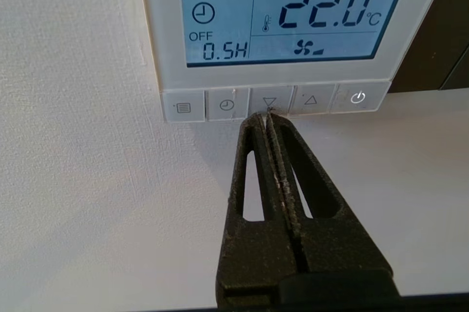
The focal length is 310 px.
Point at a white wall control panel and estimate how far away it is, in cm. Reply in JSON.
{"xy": [161, 35], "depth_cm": 8.9}
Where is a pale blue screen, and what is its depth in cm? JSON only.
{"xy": [286, 11], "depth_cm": 8.7}
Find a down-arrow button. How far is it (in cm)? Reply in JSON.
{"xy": [270, 100], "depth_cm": 11.1}
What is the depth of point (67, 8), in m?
0.10
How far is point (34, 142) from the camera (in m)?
0.14
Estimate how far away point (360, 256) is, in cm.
7.2
